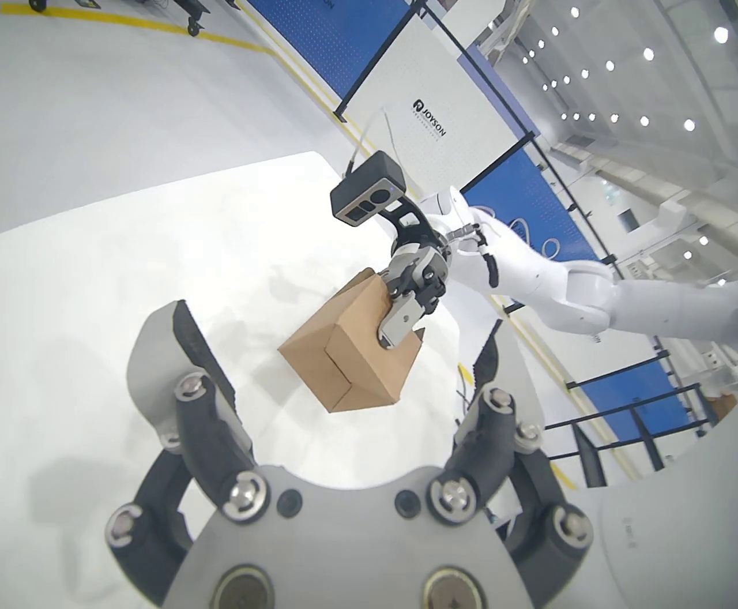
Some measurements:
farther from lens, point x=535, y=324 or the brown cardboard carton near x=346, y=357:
Point x=535, y=324.
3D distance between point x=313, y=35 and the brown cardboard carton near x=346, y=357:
3.49 m.
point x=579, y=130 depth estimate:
4.56 m.
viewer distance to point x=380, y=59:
2.39 m.
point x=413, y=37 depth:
2.21 m.
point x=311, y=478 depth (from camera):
0.29 m.
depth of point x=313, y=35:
2.47 m.
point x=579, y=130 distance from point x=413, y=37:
4.29 m.
